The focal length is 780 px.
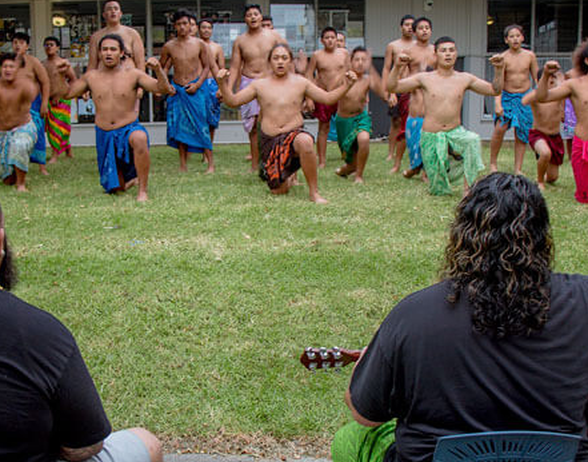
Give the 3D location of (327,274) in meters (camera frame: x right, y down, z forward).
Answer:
(0.23, 0.30, 5.34)

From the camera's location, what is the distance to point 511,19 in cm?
1639

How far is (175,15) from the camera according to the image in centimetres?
989

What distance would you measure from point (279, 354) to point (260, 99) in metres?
4.42

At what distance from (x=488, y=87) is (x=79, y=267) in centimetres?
501

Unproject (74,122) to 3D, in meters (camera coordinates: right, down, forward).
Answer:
(-4.52, -2.23, 15.91)

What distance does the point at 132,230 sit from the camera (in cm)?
652

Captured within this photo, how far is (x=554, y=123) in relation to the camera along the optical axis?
28.9 feet

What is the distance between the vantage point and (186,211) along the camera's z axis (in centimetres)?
711

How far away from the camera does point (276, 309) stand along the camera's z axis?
4.77 metres

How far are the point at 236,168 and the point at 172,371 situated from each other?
6.36 metres

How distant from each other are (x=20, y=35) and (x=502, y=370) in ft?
30.1

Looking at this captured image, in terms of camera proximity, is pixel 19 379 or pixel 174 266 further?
pixel 174 266

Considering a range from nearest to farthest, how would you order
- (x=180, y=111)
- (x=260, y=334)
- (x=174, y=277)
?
(x=260, y=334), (x=174, y=277), (x=180, y=111)

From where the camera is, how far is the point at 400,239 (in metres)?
6.22

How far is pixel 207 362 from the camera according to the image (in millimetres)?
4118

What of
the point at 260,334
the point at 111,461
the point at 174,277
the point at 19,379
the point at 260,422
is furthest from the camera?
the point at 174,277

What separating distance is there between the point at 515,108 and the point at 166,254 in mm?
5537

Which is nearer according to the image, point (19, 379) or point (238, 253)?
point (19, 379)

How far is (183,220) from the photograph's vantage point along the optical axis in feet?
22.3

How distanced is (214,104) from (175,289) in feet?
18.1

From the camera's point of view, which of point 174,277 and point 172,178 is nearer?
point 174,277

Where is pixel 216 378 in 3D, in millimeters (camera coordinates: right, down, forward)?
(-397, 756, 3951)
